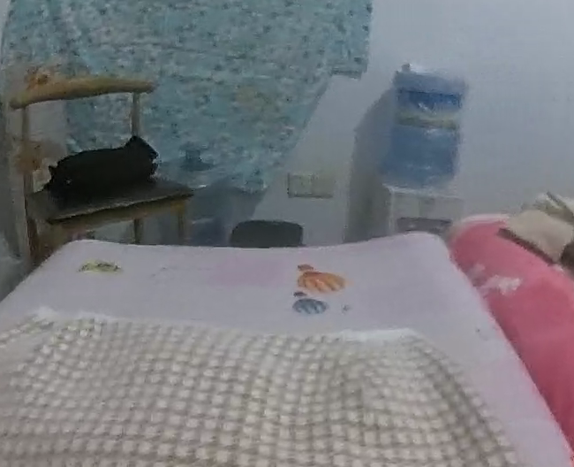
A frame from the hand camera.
Measure the point at [12, 154] to the point at [92, 223], straight line. (in centimeters) Reply in plain English. Answer: Straight line: 69 cm.
Measure the point at [556, 107] to the point at [53, 133], straight line. (in centimeters) Reply in plain English. Answer: Straight line: 175 cm.
Measure the point at [460, 239] to the point at [389, 7], straight line. (in centimeters) Reply in plain English. Answer: Straight line: 126 cm.
